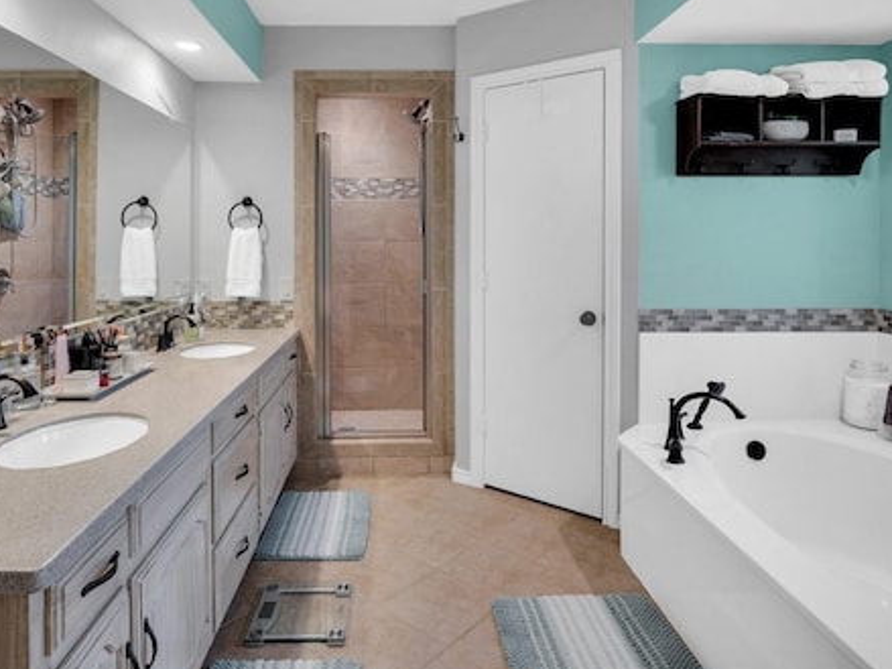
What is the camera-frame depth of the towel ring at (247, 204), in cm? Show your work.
Edge pixels: (227, 218), (263, 217)
Real size across the line of sight ≈ 20.2 cm
Size in the image = sqrt((263 - 227)^2 + (218 - 217)^2) = 36 px
Focal length ≈ 570 px
Distance from the camera = focal length * real size / size in the image = 570 * 20.2 / 36 = 319.8 cm
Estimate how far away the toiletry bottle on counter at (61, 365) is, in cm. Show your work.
Edge pixels: (63, 332), (59, 398)
Real size across the line of sight ≈ 21.5 cm
Size in the image = sqrt((63 - 59)^2 + (398 - 332)^2) = 66 px
Distance from the camera = focal length * real size / size in the image = 570 * 21.5 / 66 = 185.7 cm
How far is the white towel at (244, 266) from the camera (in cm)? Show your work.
Edge pixels: (246, 227), (243, 298)
Real size across the line of sight ≈ 38.6 cm
Size in the image = sqrt((246 - 243)^2 + (298 - 227)^2) = 71 px
Distance from the camera = focal length * real size / size in the image = 570 * 38.6 / 71 = 309.9 cm
